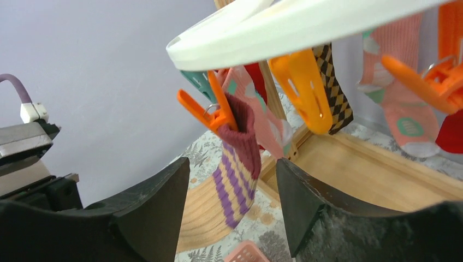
When swapping the orange clip @ x=220, y=117 and the pink sock @ x=392, y=40, which object travels toward the right of the frame: the pink sock @ x=392, y=40 or the orange clip @ x=220, y=117?
the orange clip

Of the argyle sock @ x=219, y=202 or the pink sock @ x=392, y=40, which would a right-moving sweep hit last?
the pink sock

Suppose we store range-from-camera for the pink sock @ x=392, y=40 and the orange clip @ x=220, y=117. Which gets the maximum of the two ranges, the pink sock @ x=392, y=40 or the orange clip @ x=220, y=117?
the pink sock

If a ripple spread out evenly in all directions from the camera, which object would it pass second, the pink sock @ x=392, y=40 or the orange clip @ x=220, y=117?
the pink sock

